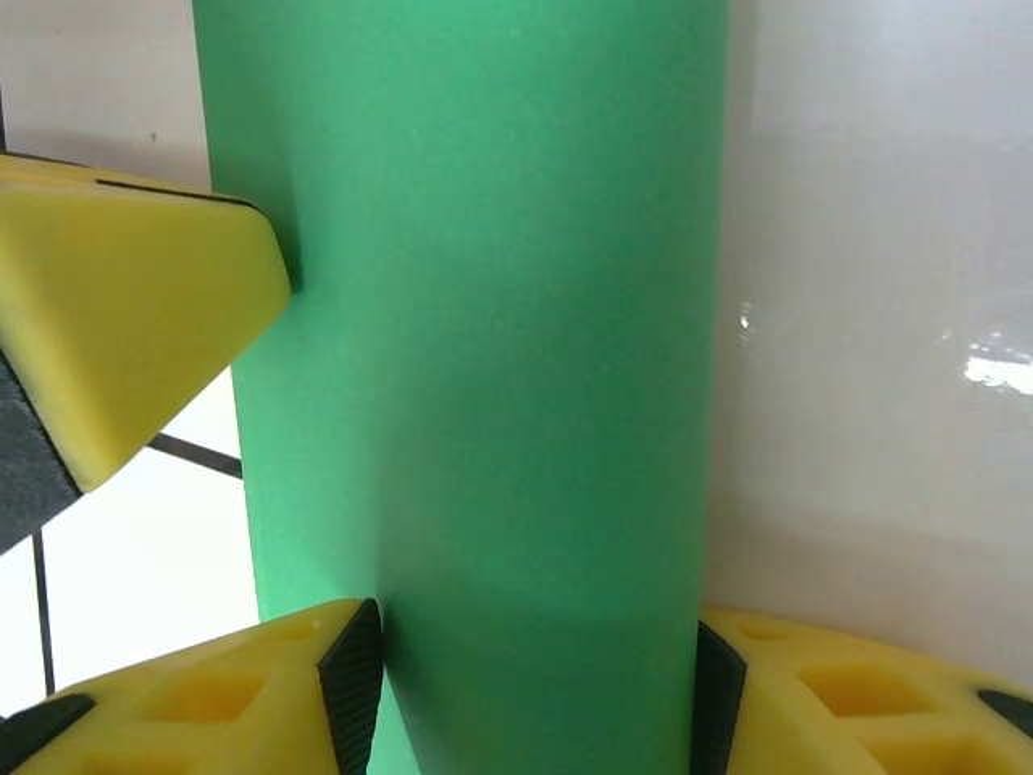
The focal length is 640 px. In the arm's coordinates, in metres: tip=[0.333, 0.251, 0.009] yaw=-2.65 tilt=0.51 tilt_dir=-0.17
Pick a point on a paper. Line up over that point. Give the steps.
Paper: pixel (486, 323)
Spot straight below the gripper: (530, 629)
Gap right in the image ≈ 0.004 m
Gap up in the image ≈ 0.046 m
Image right, in the arm's axes = (cos(yaw), sin(yaw)) = (cos(-2.65), sin(-2.65)) = (-0.882, -0.472)
Image up, in the arm's axes = (-sin(yaw), cos(yaw)) = (0.472, -0.882)
Move = gap right × image right + gap up × image up = 0.004 × (-0.882, -0.472) + 0.046 × (0.472, -0.882) = (0.018, -0.042) m
Goal = tip + move = (0.333, 0.251) + (0.018, -0.042) = (0.351, 0.209) m
Length of the move = √(0.018² + (-0.042)²) = 0.046 m
Already lined up (within 0.02 m)? 0.046 ≥ 0.02, so no
